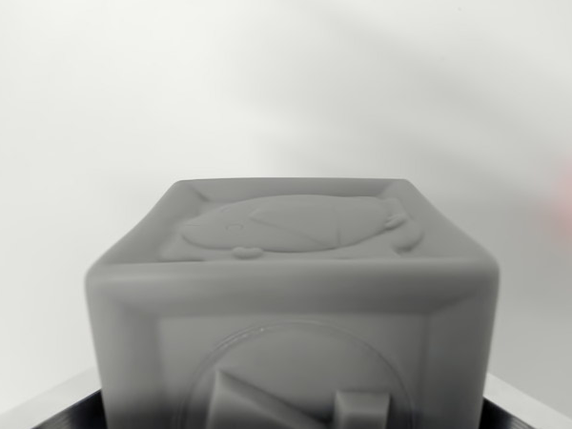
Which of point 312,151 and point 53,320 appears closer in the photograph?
point 312,151

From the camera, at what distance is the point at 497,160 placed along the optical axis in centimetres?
21.8

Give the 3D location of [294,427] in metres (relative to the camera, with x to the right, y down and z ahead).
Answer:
(0.001, 0.031, 0.071)

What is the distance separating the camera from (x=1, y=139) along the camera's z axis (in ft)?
0.732

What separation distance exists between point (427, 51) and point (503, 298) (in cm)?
12.5

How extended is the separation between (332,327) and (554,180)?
19.3 cm

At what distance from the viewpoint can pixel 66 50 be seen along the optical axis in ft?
0.694

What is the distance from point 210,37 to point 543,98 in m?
0.148

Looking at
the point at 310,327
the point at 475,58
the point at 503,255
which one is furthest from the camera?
the point at 503,255

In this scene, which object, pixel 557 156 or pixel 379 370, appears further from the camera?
pixel 557 156

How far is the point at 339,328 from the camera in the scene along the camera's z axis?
0.228ft

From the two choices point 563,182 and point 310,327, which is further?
point 563,182

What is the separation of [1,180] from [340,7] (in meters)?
0.172

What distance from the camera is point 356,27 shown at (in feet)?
0.673

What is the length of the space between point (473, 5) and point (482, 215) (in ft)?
0.304

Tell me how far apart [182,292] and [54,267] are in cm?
19.9

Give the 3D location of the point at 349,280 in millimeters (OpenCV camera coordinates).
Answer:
(9, 9, 68)

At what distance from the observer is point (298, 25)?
206 mm

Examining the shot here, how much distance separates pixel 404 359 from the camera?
2.83 inches

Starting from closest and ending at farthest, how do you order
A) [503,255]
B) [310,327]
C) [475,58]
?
1. [310,327]
2. [475,58]
3. [503,255]

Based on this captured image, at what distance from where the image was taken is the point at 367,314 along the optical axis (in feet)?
0.227

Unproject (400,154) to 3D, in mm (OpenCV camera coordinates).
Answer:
(52, -27, 219)

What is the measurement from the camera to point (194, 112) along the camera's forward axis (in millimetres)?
217
